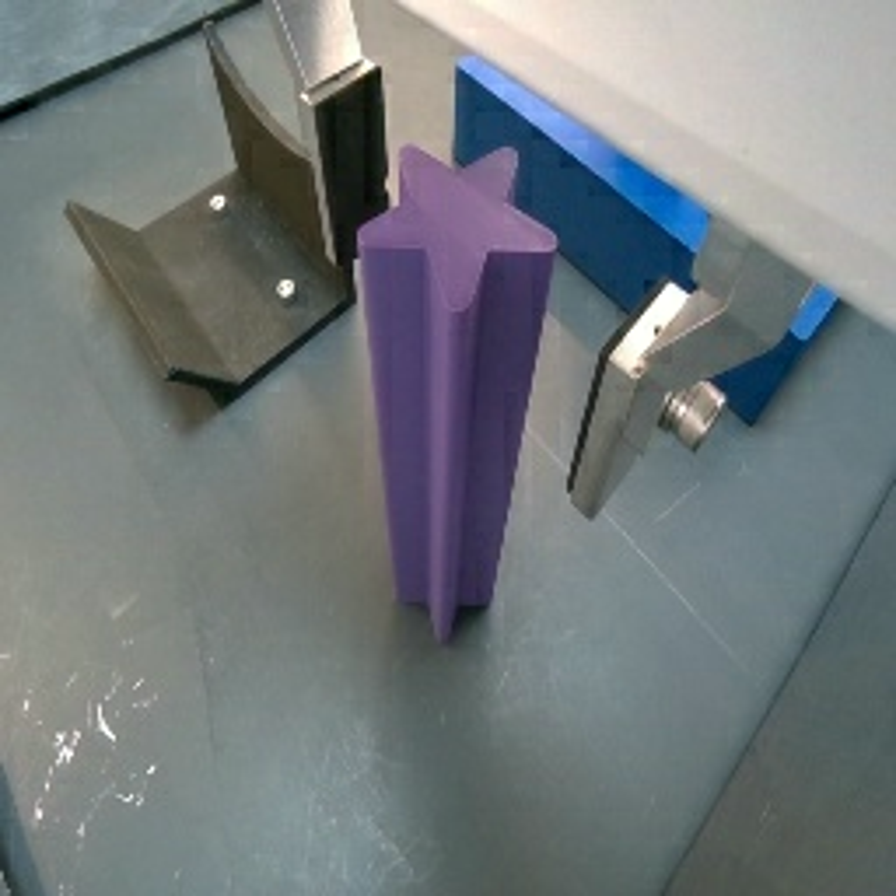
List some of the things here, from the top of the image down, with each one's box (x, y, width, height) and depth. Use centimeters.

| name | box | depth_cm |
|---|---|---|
| black metal bracket | [66, 24, 322, 375] | 31.4 |
| blue plastic block | [455, 56, 381, 368] | 29.2 |
| purple star-shaped prism | [360, 147, 196, 493] | 11.3 |

